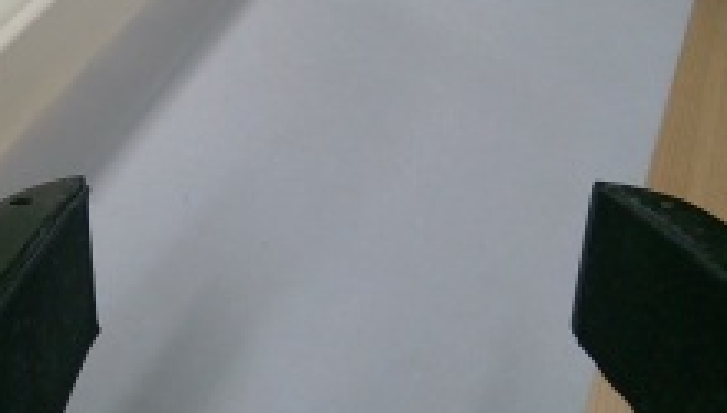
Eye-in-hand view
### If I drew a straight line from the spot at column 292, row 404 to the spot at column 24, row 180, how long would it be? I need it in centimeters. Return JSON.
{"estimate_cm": 8.2}

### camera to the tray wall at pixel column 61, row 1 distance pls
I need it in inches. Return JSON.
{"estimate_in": 5.0}

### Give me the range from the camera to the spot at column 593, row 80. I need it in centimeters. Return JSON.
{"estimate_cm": 26.2}

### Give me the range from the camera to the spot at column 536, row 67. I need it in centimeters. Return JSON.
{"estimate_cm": 25.4}

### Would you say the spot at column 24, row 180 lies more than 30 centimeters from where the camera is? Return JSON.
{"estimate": false}

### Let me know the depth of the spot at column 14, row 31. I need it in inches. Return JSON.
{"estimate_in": 4.7}

